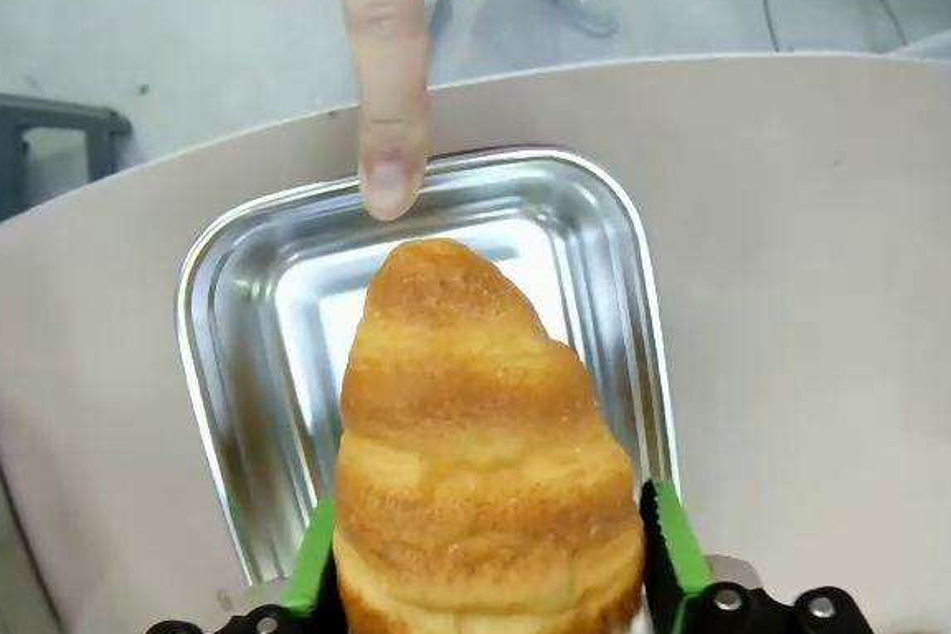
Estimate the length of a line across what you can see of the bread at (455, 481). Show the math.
Physical span ~ 5.6 cm
Endpoints: (335, 479), (632, 486)
Span in pixels = sqrt((632 - 335)**2 + (486 - 479)**2) = 297 px
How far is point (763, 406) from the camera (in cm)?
21.5
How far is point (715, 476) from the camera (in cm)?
21.9
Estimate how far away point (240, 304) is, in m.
0.178
